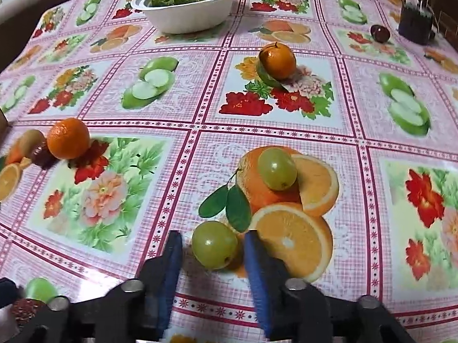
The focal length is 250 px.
Filling the blank in 'the dark round fruit at (x=380, y=33) is to the ___ of the small orange fruit at (x=276, y=57)', which word makes it false, left or right?
Left.
Would a camera move just long enough to touch the green grape at (x=276, y=167) be too short to touch the dark round fruit at (x=380, y=33)?
Yes.
Starting at the green grape at (x=276, y=167) in the picture, which direction, right or left, leads horizontally to the dark round fruit at (x=380, y=33)?
Right.
If the camera were focused on the dark round fruit at (x=380, y=33), would switching to the green grape at (x=276, y=167) mean focusing farther away?
No.
Treating the picture as a map oriented with north at the top, which is further south: the dark round fruit at (x=380, y=33) or the green grape at (x=276, y=167)?
The green grape.
